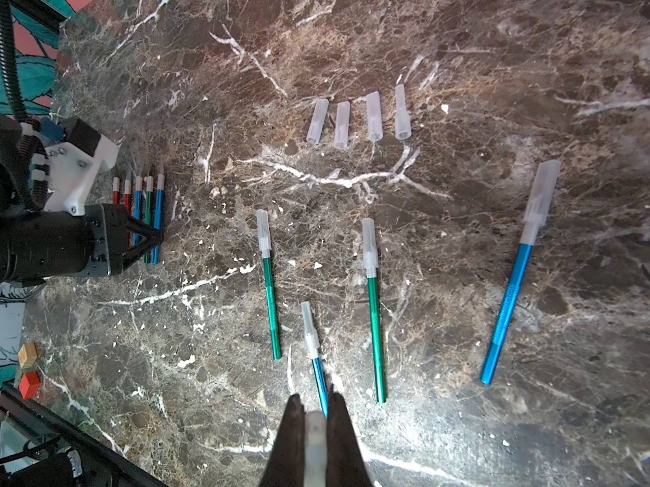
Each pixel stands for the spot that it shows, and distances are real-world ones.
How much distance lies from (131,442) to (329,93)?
1.547ft

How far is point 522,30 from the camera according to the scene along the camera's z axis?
215mm

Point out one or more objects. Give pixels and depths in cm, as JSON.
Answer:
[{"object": "tabletop", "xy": [557, 105], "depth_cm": 20.1}, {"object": "loose protective cap", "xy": [315, 429], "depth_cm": 7.9}]

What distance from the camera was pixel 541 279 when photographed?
0.194 meters

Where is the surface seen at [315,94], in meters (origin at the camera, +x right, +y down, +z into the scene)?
(-0.010, -0.143, 0.284)

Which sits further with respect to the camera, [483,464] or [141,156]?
[141,156]

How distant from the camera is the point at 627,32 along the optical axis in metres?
0.191

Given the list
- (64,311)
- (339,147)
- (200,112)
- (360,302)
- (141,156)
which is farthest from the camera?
(64,311)

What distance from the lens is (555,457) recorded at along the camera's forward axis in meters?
0.180

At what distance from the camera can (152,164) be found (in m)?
0.384

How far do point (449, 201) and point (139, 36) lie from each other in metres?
0.530

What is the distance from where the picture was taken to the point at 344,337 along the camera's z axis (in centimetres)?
24.4

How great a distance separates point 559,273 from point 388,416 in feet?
0.515

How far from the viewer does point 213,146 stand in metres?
0.337

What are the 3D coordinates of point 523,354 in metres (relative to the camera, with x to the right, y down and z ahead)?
(0.135, 0.071, 0.193)

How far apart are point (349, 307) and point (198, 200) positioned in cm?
22.9

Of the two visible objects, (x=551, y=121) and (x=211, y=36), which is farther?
(x=211, y=36)

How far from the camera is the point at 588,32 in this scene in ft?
0.655
